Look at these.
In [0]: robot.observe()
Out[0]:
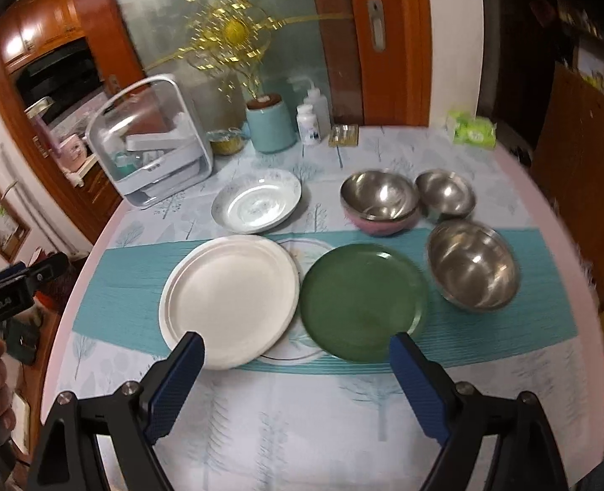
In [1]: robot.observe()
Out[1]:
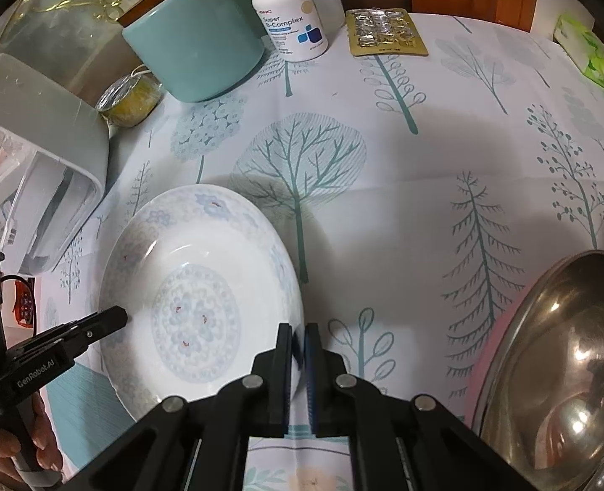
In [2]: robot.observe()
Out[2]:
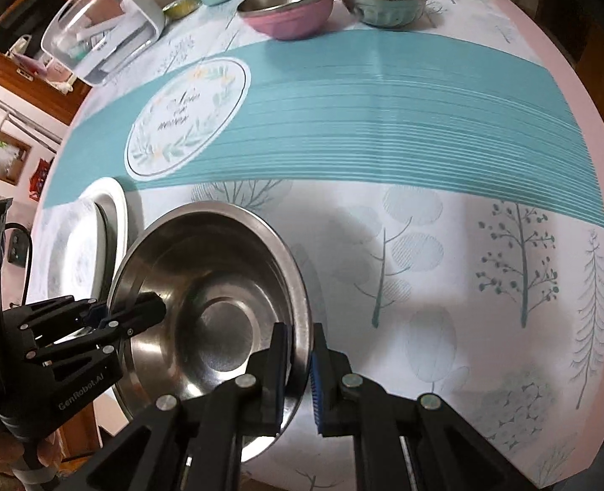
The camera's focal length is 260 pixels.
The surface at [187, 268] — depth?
16.2 cm

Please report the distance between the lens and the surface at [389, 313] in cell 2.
15.7 cm

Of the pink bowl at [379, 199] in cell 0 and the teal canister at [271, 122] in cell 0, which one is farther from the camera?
the teal canister

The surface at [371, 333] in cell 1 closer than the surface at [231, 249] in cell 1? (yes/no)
yes

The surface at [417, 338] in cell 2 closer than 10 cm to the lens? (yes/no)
no

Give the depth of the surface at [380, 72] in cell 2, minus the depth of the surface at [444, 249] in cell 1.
7.4 cm

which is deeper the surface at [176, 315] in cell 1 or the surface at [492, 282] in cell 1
the surface at [176, 315] in cell 1

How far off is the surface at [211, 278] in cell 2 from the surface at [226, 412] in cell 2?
11.7 cm

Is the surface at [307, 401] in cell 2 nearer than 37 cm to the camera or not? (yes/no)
yes

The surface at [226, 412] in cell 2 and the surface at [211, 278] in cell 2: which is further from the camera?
the surface at [211, 278] in cell 2

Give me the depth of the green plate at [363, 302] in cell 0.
33.0 cm

